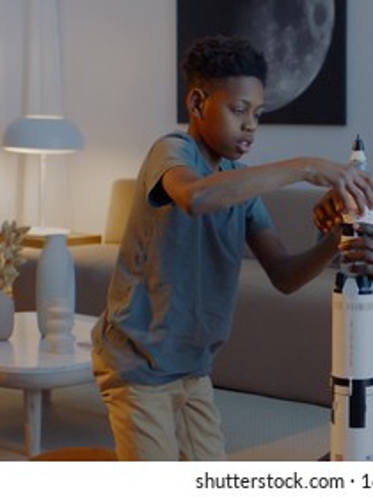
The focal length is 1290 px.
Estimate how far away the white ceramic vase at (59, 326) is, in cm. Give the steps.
Opposite edges: (56, 298), (59, 354)
True span ~ 16.0 cm
Span in the image = sqrt((59 - 56)**2 + (354 - 298)**2) = 56 px
Depth = focal length * true span / span in the image = 1290 * 16.0 / 56 = 368.6 cm
